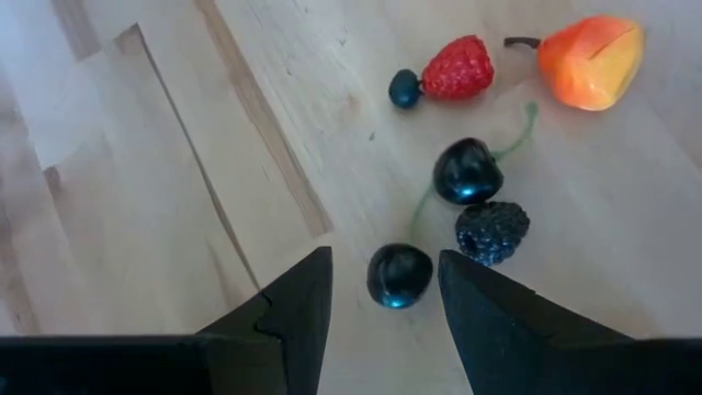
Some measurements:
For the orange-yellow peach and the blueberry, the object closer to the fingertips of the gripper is the blueberry.
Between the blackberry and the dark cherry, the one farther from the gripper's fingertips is the blackberry.
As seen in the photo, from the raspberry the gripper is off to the left.
